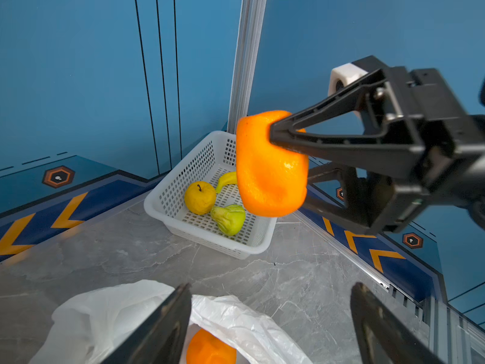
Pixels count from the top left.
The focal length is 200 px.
- Viewing the camera frame through a mirror by mistake, on which side of the gripper would the yellow fruit at (201, 193) seem to be, right or left?
- Right
- If depth is the z coordinate along the optical axis, pointing away from the lens, is the depth of the yellow fruit at (201, 193) higher than that of the orange at (271, 168)?
- Yes
